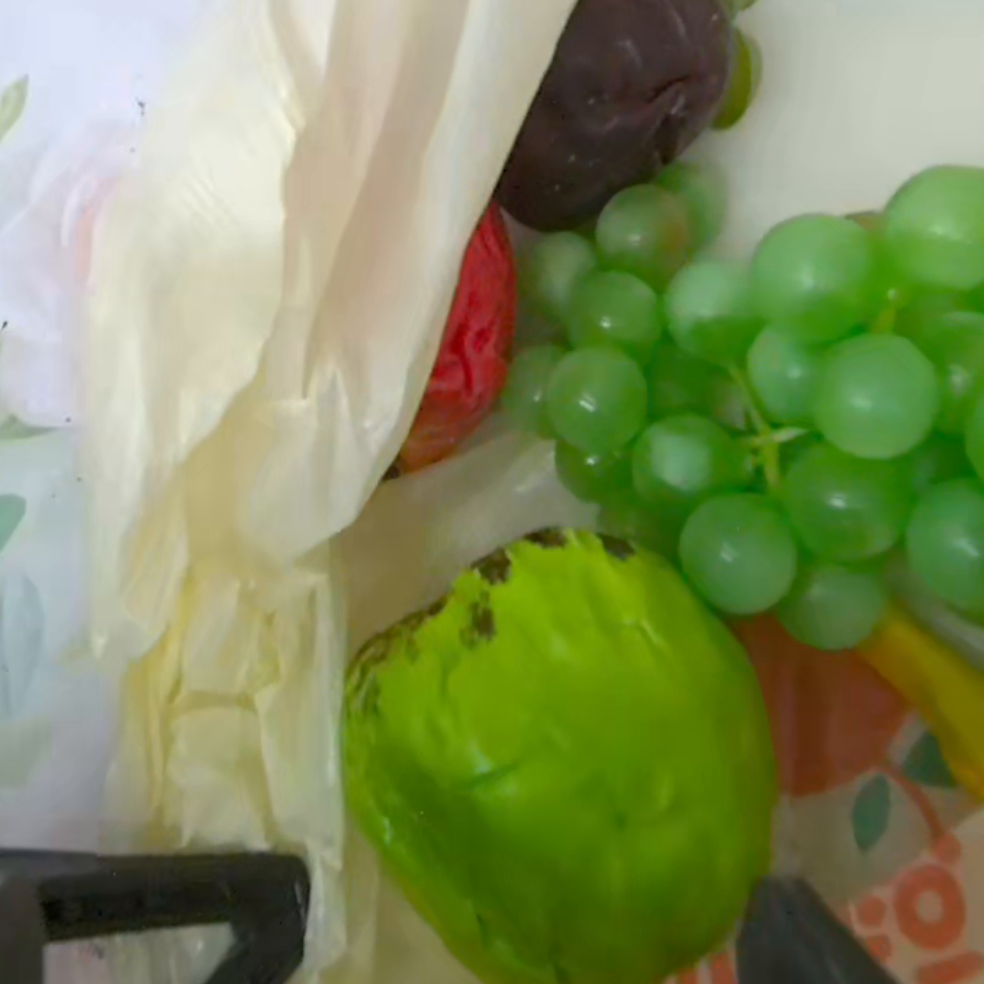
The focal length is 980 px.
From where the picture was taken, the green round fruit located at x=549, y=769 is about 14.5cm away.
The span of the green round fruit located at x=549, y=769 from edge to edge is 6.5cm.
